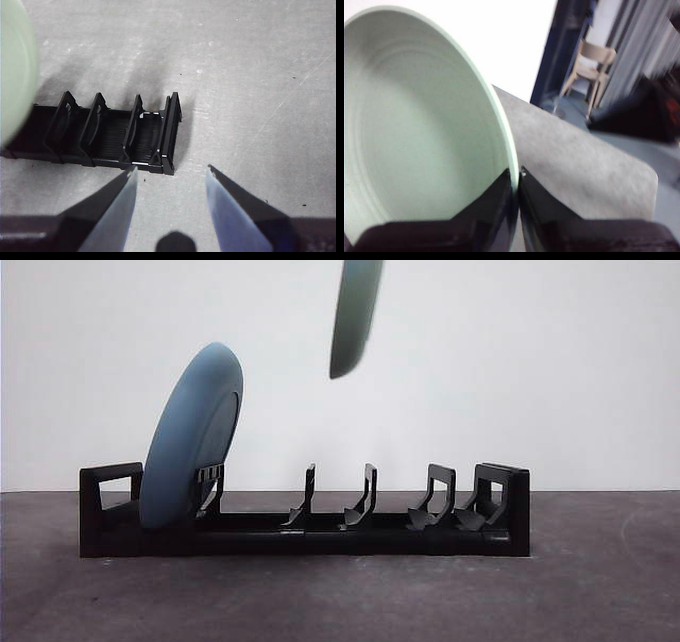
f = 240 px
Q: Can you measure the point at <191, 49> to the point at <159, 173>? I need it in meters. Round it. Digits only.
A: 0.30
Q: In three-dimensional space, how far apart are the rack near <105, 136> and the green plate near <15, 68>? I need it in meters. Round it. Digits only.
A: 0.21
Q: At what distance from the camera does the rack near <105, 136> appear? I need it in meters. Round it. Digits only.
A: 0.44
